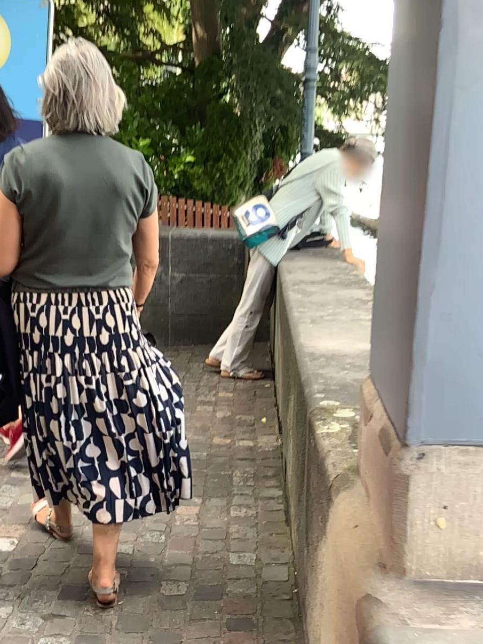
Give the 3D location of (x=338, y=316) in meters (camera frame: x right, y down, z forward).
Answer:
(0.39, -0.02, 3.47)

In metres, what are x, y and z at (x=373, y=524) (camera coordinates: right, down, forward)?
(0.23, 0.34, 1.46)

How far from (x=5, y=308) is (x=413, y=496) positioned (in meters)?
1.46

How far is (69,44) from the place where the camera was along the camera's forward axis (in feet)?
7.93

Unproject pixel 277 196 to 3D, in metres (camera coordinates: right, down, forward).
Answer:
(0.21, -0.72, 4.96)

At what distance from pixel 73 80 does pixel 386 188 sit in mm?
1124

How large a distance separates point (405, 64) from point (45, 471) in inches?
64.4

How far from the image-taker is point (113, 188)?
2.45 metres

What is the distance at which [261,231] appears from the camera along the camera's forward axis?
4922mm

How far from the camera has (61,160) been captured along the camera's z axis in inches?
92.8

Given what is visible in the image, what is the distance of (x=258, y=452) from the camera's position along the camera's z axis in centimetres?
397

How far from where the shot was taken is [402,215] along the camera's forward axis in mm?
1563

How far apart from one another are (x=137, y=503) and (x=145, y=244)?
803 mm

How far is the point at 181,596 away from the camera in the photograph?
265 cm

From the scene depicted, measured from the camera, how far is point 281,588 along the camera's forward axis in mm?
2699

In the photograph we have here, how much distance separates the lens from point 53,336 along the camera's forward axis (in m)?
2.43
